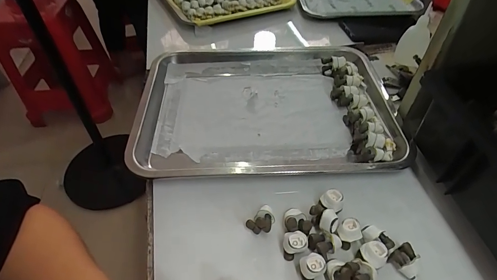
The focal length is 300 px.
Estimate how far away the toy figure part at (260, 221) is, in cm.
30.2
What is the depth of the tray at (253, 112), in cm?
42.2
